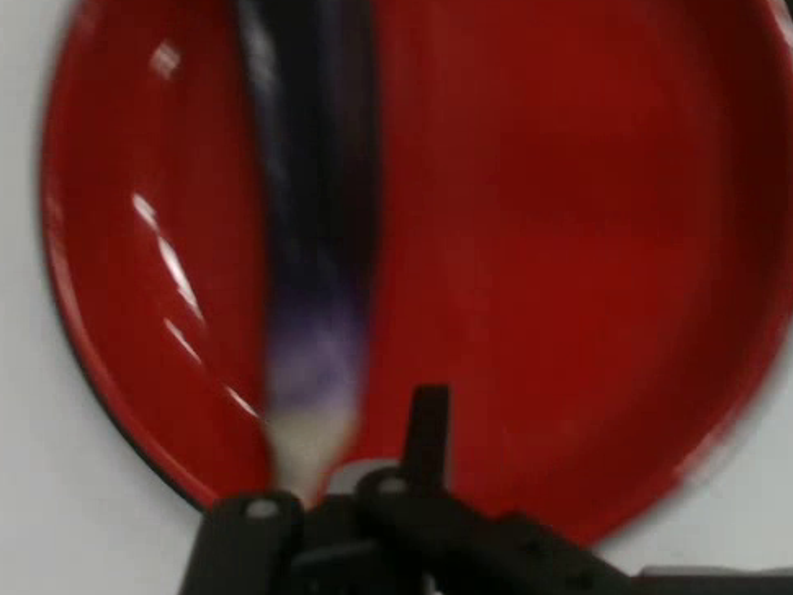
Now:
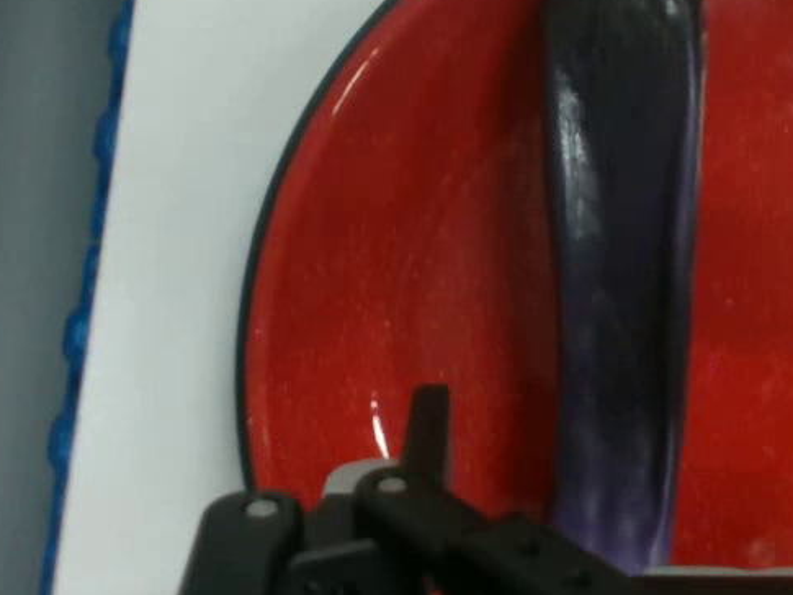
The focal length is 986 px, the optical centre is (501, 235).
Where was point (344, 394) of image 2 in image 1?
[131, 234]
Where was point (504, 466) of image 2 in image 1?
[257, 277]
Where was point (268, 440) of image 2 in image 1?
[67, 267]
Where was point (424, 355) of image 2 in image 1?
[191, 200]
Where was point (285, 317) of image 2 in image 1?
[74, 177]
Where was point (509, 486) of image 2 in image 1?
[261, 291]
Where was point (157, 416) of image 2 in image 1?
[1, 266]
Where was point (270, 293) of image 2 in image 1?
[58, 158]
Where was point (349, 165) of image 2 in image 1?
[112, 58]
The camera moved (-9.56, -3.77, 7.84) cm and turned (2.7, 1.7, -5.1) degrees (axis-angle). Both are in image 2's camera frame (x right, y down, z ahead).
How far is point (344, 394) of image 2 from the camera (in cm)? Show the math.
Same point in image 1: (131, 234)
Lens distortion: small
With the camera's turn undone = (131, 234) rotated by (-2.7, -1.7, 5.1) degrees = (97, 246)
Parallax in x = 97 − 344 = -247 px
Pixels from centre = 97 − 501 = -404 px
Depth = (focal length × move right − pixels from centre × move ahead) / parallax = (986 × (-9.56) − (-404) × 7.84) / (-247) = (-9426.16 − (-3167.36)) / (-247) = -6258.8 / (-247) = 25.3 cm
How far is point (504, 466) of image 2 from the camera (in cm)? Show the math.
Same point in image 1: (257, 277)
Lens distortion: small
With the camera's turn undone = (257, 277) rotated by (-2.7, -1.7, 5.1) degrees = (220, 301)
Parallax in x = 220 − 504 = -284 px
Pixels from centre = 220 − 501 = -281 px
Depth = (focal length × move right − pixels from centre × move ahead) / parallax = (986 × (-9.56) − (-281) × 7.84) / (-284) = (-9426.16 − (-2203.04)) / (-284) = -7223.12 / (-284) = 25.4 cm
